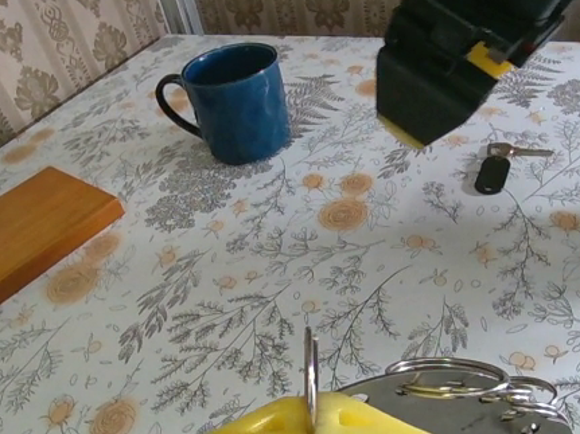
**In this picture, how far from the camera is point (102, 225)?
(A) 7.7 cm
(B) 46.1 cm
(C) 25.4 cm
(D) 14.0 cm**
(B)

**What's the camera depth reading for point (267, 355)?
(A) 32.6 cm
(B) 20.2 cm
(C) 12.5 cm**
(A)

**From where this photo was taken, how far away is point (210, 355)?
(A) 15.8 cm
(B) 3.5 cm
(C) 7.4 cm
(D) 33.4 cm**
(D)

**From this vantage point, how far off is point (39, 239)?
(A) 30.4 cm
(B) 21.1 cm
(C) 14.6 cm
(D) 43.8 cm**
(D)

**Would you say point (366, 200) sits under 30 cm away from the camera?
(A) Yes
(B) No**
(B)

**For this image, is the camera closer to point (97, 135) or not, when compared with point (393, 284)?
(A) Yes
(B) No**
(B)

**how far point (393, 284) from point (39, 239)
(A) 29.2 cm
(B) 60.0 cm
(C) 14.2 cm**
(A)

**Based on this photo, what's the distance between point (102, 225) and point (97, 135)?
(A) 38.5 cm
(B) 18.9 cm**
(B)

